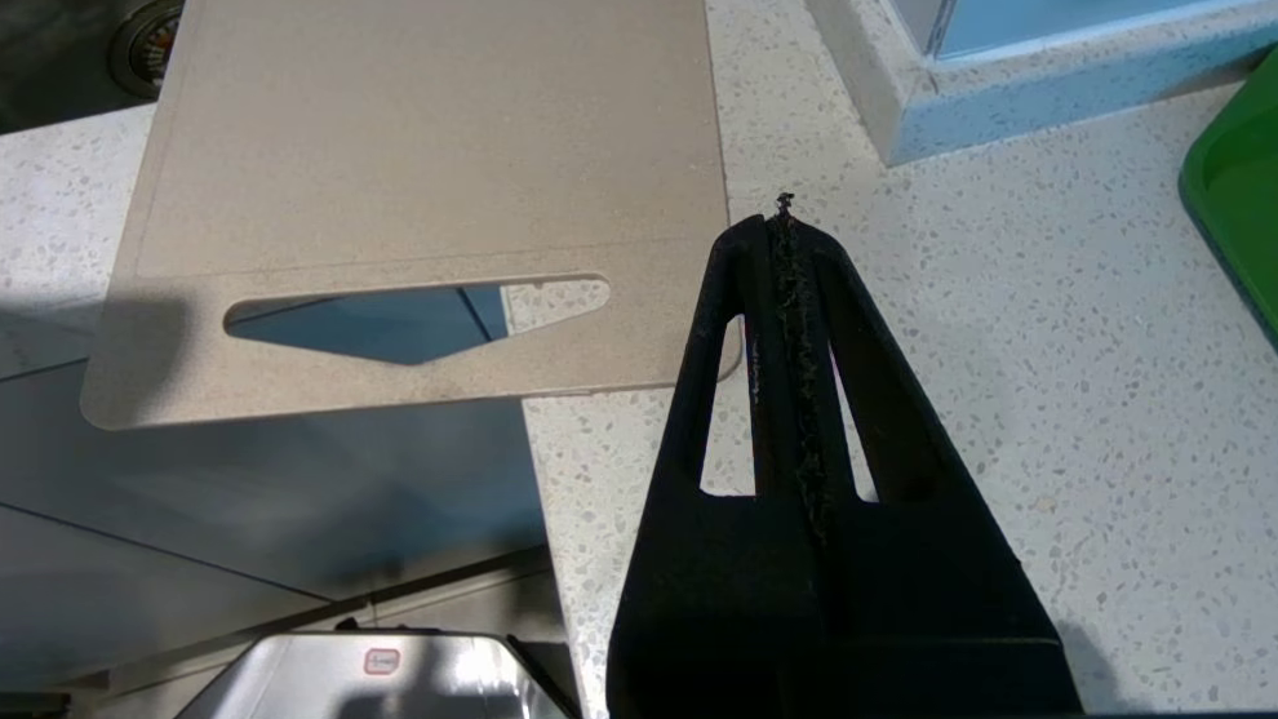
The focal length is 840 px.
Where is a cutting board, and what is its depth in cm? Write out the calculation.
Location: (449, 53)
Edges: (154, 118), (717, 118)
Apparent size = 717 - 154 = 563 px
Real size: about 26.2 cm
Distance from the camera = focal length * real size / apparent size = 840 * 26.2 / 563 = 39.1 cm
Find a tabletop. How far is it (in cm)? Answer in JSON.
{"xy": [1026, 347], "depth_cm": 32.6}
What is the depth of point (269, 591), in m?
0.881
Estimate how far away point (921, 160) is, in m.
0.366
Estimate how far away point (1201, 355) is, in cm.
32.2
